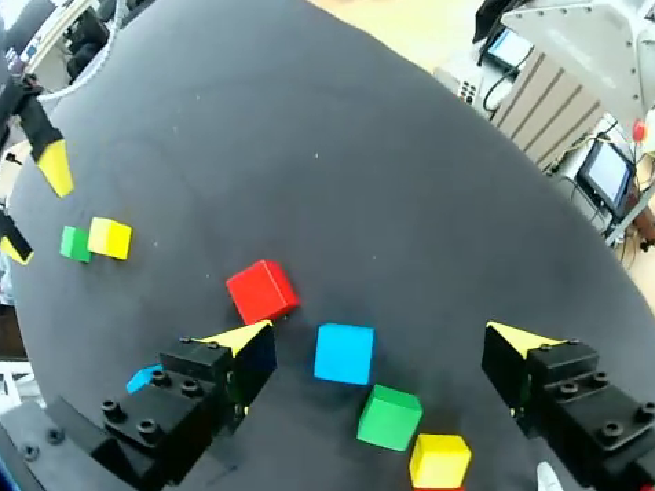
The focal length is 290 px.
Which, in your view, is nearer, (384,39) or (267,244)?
(267,244)

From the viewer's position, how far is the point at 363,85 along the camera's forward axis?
0.708 ft

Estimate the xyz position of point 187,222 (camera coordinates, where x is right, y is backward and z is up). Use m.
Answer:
(-0.116, -0.219, 0.017)

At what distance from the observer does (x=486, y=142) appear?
0.189 metres

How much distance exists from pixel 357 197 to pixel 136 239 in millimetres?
204

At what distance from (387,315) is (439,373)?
5.4cm

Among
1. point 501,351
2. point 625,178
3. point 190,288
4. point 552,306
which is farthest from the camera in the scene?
point 625,178

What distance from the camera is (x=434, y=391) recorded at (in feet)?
0.546

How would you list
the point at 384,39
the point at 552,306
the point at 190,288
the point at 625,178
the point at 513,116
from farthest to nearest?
the point at 384,39 → the point at 625,178 → the point at 513,116 → the point at 190,288 → the point at 552,306

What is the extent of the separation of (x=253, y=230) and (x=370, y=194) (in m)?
0.088

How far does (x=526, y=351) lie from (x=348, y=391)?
13.4cm

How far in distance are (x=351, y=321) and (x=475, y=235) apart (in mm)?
102

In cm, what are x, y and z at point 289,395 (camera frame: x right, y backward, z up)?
(-3.0, -18.2, -10.4)

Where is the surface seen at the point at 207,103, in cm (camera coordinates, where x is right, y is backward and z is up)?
(-12.3, -24.1, 13.2)

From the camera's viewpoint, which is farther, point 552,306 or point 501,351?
point 552,306

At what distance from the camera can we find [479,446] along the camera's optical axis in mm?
151

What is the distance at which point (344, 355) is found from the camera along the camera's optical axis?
0.153 metres

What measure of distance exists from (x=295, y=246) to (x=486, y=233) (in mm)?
133

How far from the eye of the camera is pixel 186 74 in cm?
25.8

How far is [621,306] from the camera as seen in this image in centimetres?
14.3

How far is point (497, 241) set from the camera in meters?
0.176

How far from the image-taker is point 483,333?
16.7 cm

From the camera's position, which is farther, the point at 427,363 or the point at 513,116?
the point at 513,116
